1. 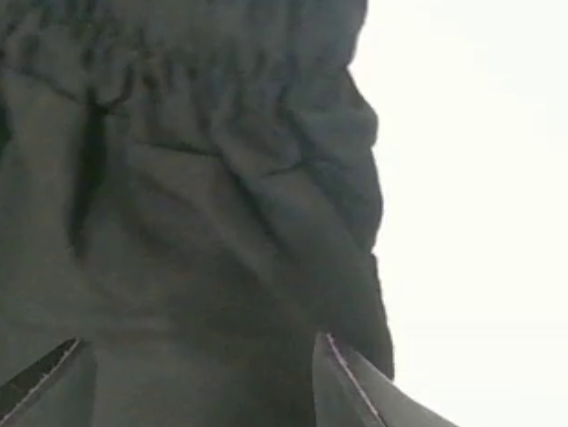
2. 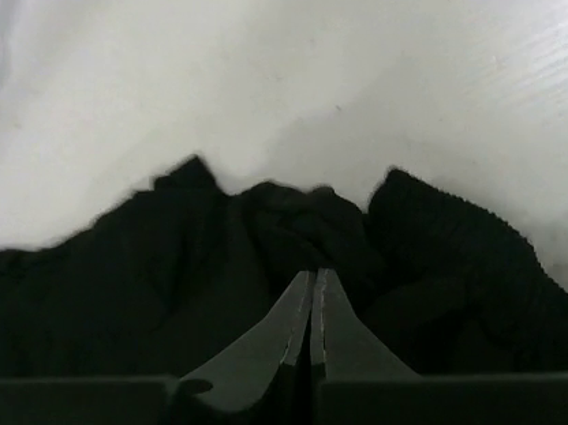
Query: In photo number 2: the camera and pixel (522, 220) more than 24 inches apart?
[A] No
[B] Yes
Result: A
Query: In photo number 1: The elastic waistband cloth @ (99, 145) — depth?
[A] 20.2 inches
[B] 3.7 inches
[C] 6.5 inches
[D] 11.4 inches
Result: C
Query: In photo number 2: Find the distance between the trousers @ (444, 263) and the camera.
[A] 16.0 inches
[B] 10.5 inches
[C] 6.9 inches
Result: B
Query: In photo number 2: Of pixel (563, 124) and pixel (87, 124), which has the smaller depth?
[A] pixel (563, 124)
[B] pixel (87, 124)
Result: A
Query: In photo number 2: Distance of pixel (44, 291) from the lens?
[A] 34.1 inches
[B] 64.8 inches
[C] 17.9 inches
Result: C
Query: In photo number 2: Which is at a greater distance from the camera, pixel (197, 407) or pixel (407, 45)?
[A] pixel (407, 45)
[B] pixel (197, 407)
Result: A
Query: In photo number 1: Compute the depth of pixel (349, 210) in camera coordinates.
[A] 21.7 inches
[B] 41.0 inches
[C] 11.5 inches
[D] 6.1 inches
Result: D
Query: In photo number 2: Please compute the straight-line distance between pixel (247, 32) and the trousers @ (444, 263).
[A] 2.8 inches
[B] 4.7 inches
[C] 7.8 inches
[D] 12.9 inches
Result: C
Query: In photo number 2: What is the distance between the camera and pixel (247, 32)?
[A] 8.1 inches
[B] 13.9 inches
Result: B
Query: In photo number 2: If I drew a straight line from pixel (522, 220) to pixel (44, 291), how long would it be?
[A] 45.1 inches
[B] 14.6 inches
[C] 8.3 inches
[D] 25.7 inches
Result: B
